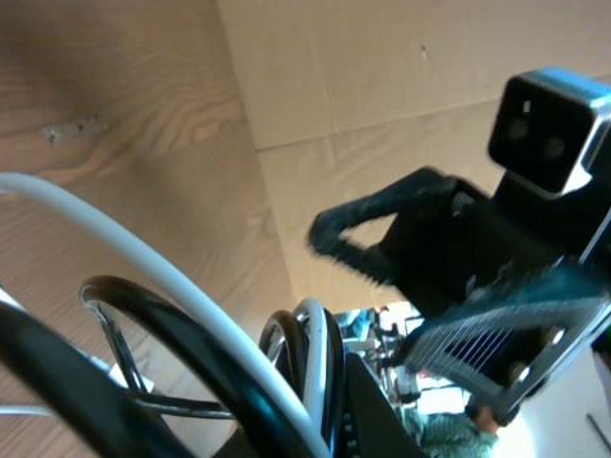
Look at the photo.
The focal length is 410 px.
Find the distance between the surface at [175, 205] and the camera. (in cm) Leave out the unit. 52.3
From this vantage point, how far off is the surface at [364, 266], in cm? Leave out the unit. 20.1
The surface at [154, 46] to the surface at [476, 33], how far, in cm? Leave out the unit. 57.0
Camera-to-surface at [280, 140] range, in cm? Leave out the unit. 87.5
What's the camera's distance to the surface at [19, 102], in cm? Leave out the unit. 32.1
